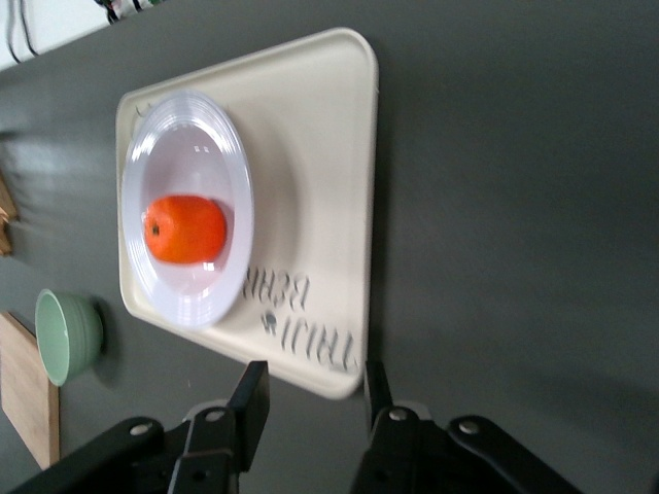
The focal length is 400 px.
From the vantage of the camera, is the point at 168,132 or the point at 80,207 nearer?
the point at 168,132

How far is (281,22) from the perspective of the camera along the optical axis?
0.327m

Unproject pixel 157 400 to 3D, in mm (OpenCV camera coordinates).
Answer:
(-221, 192, 498)

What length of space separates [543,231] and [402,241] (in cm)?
8.7

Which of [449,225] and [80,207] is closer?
[449,225]

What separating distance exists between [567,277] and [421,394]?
120mm

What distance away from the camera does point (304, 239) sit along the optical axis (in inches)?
12.68

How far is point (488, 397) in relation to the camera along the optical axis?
0.240 m

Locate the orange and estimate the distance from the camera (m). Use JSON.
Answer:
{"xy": [185, 228], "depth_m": 0.344}

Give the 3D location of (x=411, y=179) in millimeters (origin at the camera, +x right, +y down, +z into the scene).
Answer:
(52, -46, 264)

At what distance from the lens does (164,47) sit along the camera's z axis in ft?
1.446

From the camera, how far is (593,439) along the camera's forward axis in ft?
0.682

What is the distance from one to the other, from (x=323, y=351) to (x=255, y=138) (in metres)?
0.192

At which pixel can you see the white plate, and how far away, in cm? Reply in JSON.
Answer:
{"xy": [185, 102], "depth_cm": 37.0}

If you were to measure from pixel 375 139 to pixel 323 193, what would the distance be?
5.8cm

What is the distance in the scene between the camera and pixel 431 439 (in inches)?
4.39

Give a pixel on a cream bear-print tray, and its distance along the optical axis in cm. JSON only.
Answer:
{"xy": [319, 154], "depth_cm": 30.7}

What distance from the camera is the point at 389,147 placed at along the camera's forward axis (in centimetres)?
27.2

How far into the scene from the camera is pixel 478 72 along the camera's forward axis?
0.234 m

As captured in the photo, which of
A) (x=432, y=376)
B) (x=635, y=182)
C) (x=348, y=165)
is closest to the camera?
(x=635, y=182)
